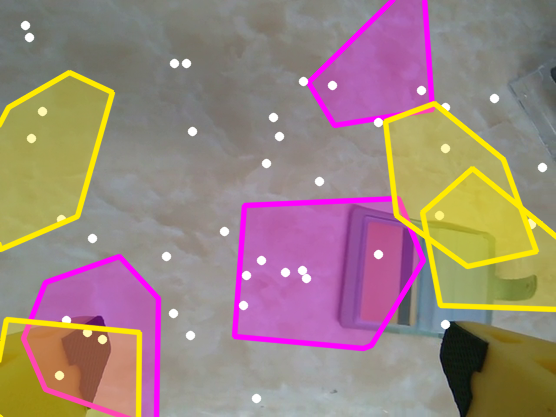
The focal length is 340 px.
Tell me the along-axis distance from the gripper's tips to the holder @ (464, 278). 191 millimeters.
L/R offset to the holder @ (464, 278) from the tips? 179 millimeters to the right.
